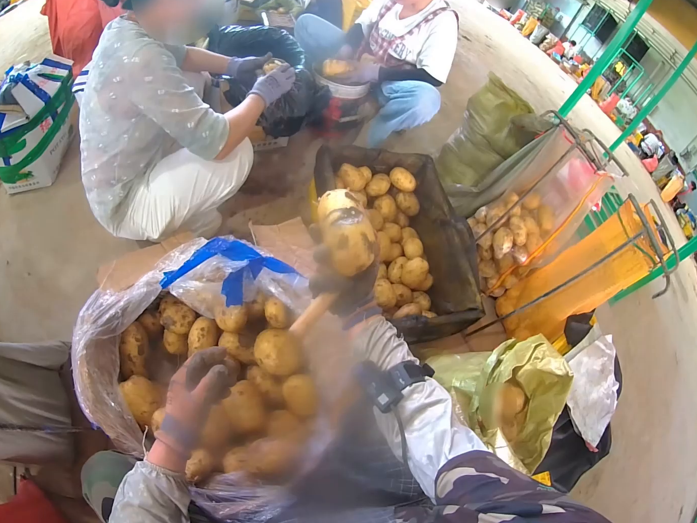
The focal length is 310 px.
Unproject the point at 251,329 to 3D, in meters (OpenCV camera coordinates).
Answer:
(-0.204, 0.144, 0.626)

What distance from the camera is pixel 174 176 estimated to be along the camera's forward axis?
63.3 centimetres

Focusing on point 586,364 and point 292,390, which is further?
point 586,364

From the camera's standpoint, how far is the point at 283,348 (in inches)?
21.28

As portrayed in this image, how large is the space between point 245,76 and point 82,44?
1316 mm

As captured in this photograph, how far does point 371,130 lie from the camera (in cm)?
126.2

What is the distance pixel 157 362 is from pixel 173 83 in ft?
1.957

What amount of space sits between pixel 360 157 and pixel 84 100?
2.798 ft

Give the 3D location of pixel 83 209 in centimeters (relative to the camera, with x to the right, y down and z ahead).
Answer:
(-92.3, -17.6, 78.4)

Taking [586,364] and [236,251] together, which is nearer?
[236,251]

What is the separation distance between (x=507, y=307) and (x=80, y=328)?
130.8 centimetres

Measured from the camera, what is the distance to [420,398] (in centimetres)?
35.4

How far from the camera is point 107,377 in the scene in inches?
16.03

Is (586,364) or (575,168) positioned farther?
(575,168)

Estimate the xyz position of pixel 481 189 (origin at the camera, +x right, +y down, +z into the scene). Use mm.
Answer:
(492, -265, 1060)

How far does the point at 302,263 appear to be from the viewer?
2.121 ft

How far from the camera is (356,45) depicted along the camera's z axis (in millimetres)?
1152

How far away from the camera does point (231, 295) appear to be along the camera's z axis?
504mm

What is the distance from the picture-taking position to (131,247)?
85.5 centimetres

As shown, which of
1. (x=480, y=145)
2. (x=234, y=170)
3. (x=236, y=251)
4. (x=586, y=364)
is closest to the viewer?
(x=236, y=251)

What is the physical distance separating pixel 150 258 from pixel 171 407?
17.94 inches

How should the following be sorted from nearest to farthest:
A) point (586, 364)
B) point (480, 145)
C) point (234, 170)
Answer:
point (234, 170), point (586, 364), point (480, 145)

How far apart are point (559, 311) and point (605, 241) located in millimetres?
607
